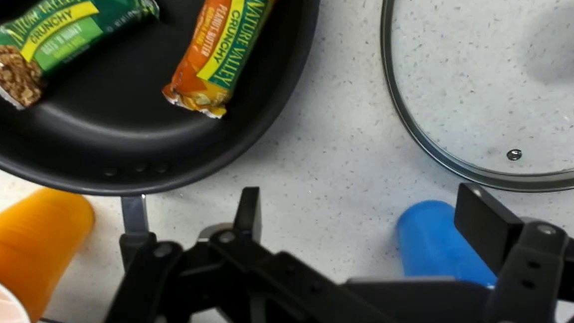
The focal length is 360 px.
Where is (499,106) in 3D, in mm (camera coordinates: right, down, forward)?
(166, -43, 283)

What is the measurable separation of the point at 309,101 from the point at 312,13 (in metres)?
0.091

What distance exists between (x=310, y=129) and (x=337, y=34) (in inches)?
3.00

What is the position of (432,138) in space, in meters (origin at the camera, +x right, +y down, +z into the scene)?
(0.119, -0.019, 0.297)

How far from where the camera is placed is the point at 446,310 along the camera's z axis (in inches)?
3.29

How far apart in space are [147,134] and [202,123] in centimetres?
4.6

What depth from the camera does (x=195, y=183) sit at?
322mm

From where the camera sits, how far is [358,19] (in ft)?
0.846

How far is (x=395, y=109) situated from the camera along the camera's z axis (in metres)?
0.274

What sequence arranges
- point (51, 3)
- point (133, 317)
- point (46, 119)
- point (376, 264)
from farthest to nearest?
point (376, 264)
point (46, 119)
point (51, 3)
point (133, 317)

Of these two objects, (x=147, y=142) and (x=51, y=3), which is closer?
(x=51, y=3)

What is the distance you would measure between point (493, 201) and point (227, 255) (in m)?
0.102

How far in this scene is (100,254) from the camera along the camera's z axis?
0.363 meters

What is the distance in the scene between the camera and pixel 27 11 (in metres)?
0.250

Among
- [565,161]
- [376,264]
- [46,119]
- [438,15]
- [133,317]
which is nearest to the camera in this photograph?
[133,317]

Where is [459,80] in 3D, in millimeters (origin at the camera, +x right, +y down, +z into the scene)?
(131, -62, 275)

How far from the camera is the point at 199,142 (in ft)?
0.921

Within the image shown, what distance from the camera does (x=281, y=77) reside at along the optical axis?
0.229 metres

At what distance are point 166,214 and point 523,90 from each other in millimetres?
316

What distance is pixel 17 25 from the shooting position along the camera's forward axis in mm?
239

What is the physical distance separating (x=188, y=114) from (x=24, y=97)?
0.118m

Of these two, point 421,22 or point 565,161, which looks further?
point 565,161

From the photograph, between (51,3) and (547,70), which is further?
(547,70)
